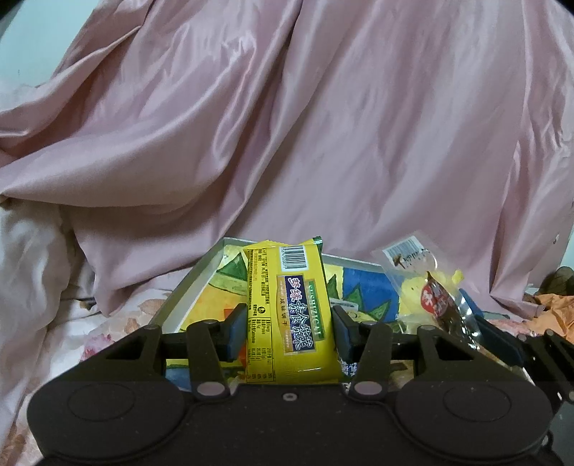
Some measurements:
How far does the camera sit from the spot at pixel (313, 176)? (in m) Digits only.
0.423
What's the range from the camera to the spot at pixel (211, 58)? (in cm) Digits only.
27.3
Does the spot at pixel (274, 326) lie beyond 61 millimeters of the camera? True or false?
true
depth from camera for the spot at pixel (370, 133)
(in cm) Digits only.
39.4
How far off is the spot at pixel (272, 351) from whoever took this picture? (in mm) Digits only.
126
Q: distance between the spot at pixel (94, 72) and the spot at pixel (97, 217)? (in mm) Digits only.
206
